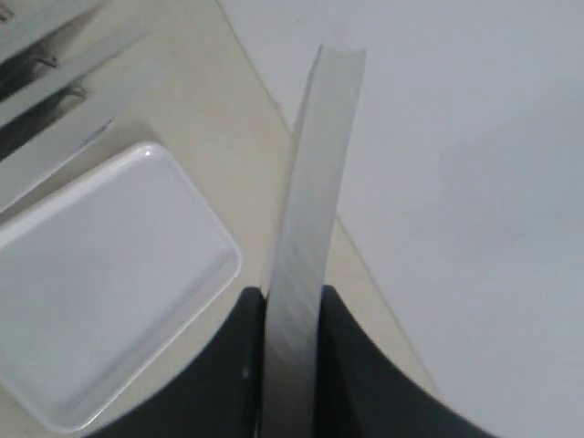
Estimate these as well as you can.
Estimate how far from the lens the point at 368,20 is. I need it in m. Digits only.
0.469
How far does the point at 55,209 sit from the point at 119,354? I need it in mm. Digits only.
156
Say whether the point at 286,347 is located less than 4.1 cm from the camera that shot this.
no
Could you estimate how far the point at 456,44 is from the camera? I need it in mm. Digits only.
420
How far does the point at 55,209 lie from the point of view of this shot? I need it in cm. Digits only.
43.6
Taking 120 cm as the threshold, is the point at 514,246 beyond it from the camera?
no
